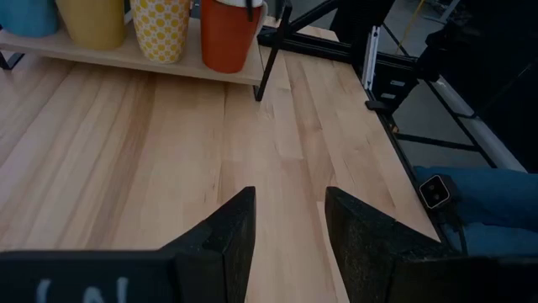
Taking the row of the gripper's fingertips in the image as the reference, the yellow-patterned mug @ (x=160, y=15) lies above it.
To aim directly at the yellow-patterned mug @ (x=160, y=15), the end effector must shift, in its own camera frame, up.
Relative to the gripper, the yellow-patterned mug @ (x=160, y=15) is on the left.
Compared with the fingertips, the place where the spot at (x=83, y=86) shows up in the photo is higher.
